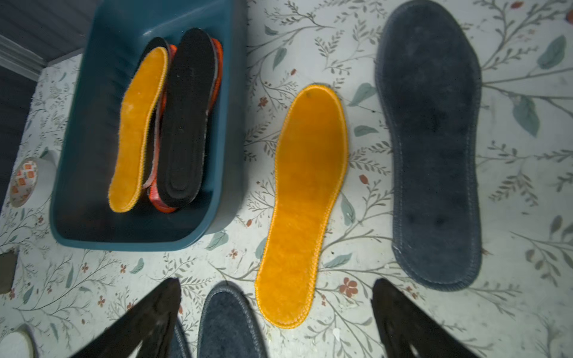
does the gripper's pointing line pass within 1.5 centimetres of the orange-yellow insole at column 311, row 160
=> no
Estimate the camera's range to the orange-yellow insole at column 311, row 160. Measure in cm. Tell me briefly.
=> About 21.7 centimetres.
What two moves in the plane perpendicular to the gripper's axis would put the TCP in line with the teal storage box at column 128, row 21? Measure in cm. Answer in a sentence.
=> The alignment correction needed for the teal storage box at column 128, row 21 in the tool frame is 24.7 centimetres to the left and 15.2 centimetres up.
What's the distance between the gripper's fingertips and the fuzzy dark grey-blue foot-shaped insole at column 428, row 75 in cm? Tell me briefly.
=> 22.6 centimetres, roughly.
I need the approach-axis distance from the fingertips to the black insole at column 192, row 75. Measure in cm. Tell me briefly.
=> Something like 24.2 centimetres.
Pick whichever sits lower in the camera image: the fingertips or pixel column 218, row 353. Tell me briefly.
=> In the camera image, pixel column 218, row 353 appears lower than the fingertips.
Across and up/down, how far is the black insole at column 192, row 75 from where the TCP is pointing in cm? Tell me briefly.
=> Just 12.0 centimetres to the left and 8.0 centimetres up.
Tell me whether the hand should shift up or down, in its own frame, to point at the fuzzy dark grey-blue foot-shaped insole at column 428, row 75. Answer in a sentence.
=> To aim directly at the fuzzy dark grey-blue foot-shaped insole at column 428, row 75, the end effector must shift, in its own frame, up.
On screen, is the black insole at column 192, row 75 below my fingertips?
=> No.
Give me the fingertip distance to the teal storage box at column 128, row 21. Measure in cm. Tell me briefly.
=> 44.2 centimetres, roughly.
